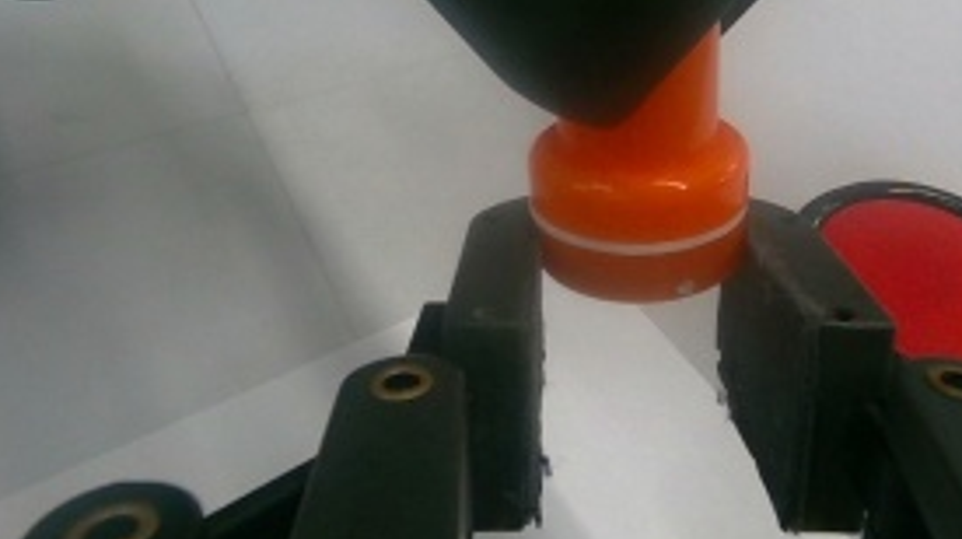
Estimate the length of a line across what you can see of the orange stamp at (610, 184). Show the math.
True span ≈ 2.2 cm
Edge pixels: (529, 205), (746, 151)
Span in the image = sqrt((746 - 529)^2 + (205 - 151)^2) = 224 px
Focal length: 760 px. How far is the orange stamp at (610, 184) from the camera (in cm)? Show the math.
Distance = focal length * true span / span in the image = 760 * 2.2 / 224 = 7.5 cm
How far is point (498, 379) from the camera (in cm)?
7.1
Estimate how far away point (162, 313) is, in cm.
17.7
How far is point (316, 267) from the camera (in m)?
0.19
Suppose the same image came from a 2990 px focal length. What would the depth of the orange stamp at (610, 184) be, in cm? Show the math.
Distance = focal length * true span / span in the image = 2990 * 2.2 / 224 = 29.4 cm
